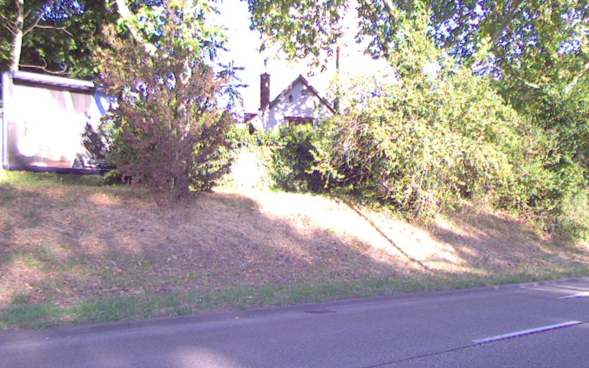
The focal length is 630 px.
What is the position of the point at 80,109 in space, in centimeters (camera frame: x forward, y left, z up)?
(2040, 695, 232)

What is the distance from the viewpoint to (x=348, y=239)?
59.5 ft

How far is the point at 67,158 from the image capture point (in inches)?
790

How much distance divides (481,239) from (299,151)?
849 centimetres

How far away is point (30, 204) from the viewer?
14.0m

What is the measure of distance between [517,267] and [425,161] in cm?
416

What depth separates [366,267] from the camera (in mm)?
15950

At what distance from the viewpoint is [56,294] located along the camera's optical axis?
10.5 m

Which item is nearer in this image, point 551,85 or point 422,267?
point 422,267

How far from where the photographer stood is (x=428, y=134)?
63.0ft

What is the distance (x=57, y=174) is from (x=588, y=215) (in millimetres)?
20566

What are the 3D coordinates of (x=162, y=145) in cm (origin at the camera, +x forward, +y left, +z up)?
(1568, 330, 91)

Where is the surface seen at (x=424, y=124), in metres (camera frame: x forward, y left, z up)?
(19.11, -3.90, 1.72)

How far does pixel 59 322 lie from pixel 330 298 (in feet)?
17.0

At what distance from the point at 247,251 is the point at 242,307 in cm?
449

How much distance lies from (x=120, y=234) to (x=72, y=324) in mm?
5513

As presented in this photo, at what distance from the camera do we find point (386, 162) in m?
22.4

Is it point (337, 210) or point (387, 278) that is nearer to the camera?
point (387, 278)

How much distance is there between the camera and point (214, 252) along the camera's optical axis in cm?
1439

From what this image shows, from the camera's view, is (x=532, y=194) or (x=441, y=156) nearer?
(x=441, y=156)

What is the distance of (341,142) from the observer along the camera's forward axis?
2125 centimetres

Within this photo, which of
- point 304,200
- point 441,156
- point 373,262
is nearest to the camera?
point 373,262

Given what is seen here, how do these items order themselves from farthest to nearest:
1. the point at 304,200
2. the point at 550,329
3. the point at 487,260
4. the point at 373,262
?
1. the point at 304,200
2. the point at 487,260
3. the point at 373,262
4. the point at 550,329
